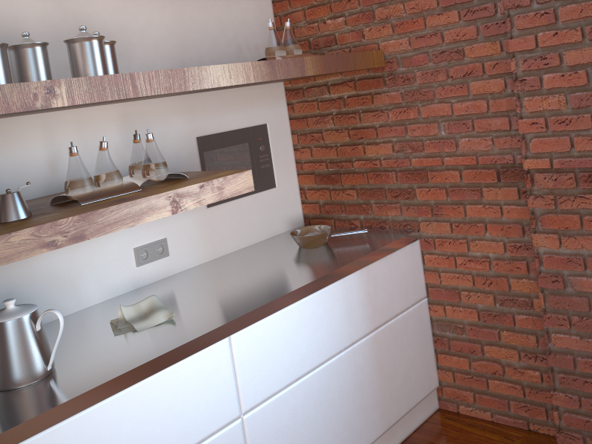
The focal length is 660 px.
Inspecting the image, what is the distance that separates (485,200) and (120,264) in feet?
5.05

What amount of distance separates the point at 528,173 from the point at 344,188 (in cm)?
106

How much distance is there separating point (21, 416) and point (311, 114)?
2012 mm

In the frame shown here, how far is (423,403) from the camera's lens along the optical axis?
3.14 m

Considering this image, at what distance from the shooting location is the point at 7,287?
2.43m

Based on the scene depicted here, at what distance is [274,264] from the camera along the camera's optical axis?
2850 millimetres

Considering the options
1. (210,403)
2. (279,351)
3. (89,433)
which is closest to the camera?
(89,433)

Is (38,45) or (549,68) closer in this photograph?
(38,45)

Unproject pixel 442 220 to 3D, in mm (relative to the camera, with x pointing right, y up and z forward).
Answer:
(661, 9, 2964)

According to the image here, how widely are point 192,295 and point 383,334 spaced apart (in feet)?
2.74

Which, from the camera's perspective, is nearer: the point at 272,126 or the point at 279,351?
the point at 279,351

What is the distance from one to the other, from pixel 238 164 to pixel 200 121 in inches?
12.0

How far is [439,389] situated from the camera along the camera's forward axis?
321 cm

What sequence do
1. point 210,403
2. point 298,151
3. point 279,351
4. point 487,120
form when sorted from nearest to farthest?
point 210,403 → point 279,351 → point 487,120 → point 298,151

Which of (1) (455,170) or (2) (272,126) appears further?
(2) (272,126)

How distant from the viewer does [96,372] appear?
200 cm

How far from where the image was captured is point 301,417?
2.51 metres

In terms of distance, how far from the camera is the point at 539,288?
8.48ft

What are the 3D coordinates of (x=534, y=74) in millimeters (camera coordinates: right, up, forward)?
(891, 544, 2359)

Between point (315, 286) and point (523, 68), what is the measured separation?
3.72ft

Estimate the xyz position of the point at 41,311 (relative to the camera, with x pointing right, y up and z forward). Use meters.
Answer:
(-0.93, -0.32, 2.52)

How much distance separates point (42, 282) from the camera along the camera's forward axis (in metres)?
2.52

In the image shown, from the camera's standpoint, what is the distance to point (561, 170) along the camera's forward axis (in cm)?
239
